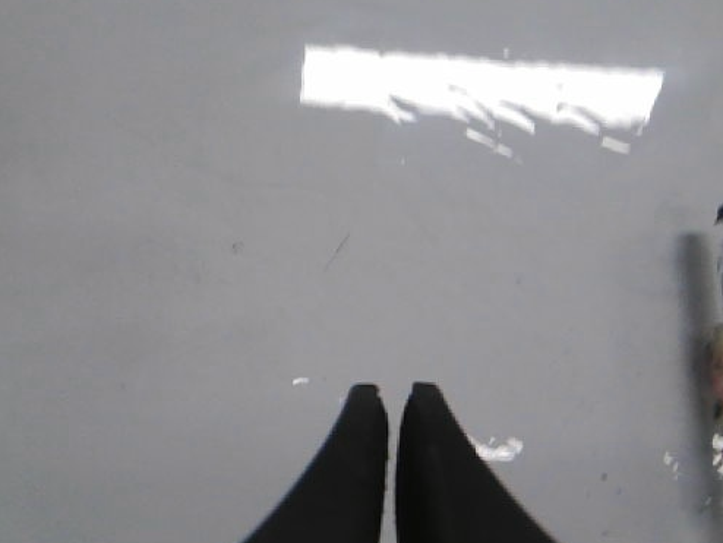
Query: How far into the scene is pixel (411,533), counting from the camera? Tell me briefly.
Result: 9.3 cm.
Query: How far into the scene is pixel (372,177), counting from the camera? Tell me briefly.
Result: 27.3 cm.
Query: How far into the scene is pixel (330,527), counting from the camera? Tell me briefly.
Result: 7.5 cm.
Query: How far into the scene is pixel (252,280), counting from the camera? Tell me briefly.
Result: 25.9 cm.
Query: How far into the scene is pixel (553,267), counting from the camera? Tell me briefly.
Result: 28.3 cm.
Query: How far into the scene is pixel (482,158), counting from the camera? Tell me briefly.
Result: 28.3 cm.
